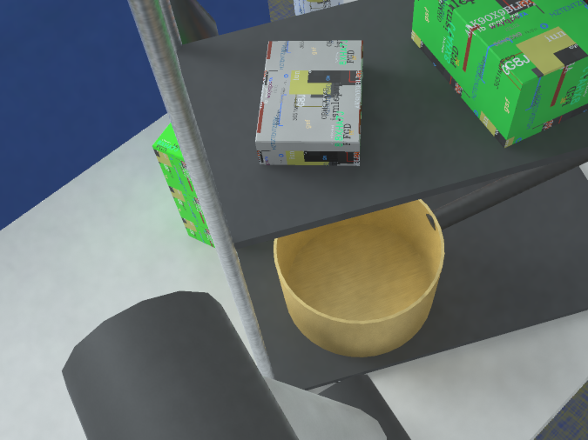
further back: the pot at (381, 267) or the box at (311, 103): the pot
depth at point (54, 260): 84.0 cm
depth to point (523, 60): 43.0 cm
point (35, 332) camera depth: 79.2 cm
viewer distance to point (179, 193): 75.2 cm
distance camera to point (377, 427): 49.4 cm
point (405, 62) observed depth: 52.3 cm
